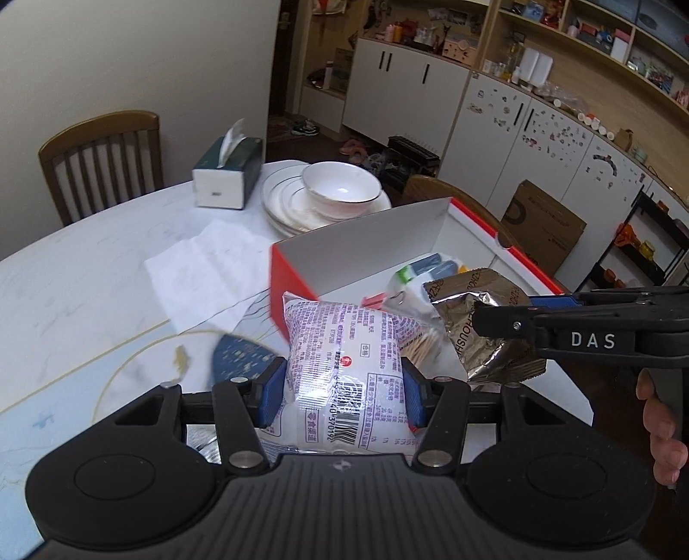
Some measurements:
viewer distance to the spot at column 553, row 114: 128.2 centimeters
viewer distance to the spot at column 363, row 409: 11.9 centimeters
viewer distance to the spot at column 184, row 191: 52.0 centimeters
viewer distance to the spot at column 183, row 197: 50.8 centimeters
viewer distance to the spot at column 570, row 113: 126.4 centimeters
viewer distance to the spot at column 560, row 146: 133.9 centimeters
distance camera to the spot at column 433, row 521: 4.2 centimeters
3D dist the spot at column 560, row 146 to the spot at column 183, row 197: 180.0 centimeters
